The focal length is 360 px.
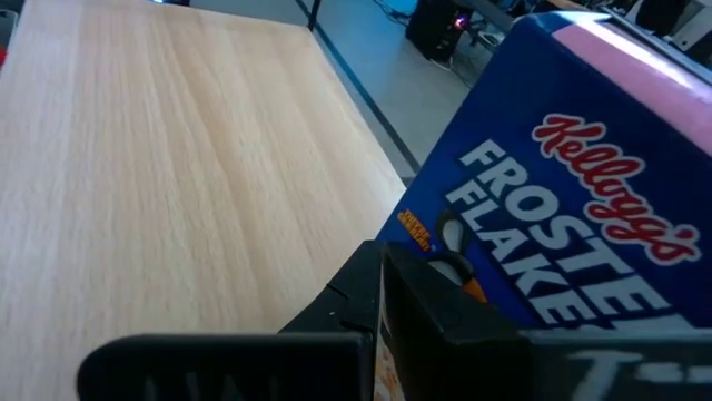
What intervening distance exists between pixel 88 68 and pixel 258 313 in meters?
0.175

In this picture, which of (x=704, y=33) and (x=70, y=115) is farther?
(x=704, y=33)

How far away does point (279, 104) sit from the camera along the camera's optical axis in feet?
0.777

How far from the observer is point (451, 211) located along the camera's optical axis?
3.76 inches

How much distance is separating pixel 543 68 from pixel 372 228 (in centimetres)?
12.4

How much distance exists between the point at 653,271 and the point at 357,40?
3241mm

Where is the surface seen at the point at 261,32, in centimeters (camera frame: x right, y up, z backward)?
(-7.6, 13.7, -30.0)

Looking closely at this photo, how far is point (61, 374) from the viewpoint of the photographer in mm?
106

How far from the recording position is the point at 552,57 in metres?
0.074

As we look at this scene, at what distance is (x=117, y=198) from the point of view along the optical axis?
0.152m

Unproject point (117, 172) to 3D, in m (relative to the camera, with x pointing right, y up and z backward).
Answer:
(-0.106, 0.011, -0.161)

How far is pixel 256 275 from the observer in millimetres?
148

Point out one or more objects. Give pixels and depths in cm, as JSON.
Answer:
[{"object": "blue box", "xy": [556, 223], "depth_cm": 7.4}, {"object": "shelf", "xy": [167, 167], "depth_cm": 17.1}]

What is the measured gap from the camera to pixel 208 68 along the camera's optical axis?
238mm

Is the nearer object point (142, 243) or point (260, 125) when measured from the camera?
point (142, 243)

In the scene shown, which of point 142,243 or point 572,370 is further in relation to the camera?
point 142,243

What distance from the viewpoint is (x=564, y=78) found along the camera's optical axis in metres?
0.072

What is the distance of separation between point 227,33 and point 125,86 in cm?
10.6
